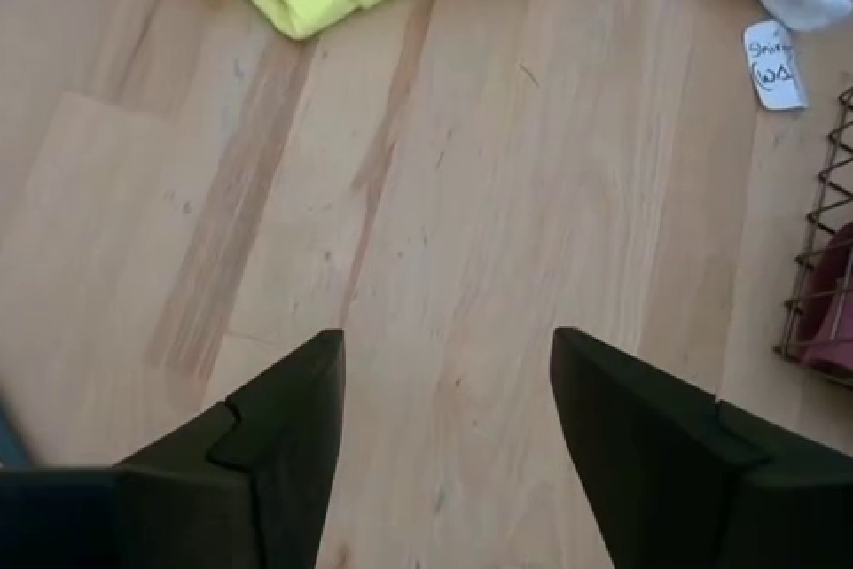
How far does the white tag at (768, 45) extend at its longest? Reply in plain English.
close to 0.051m

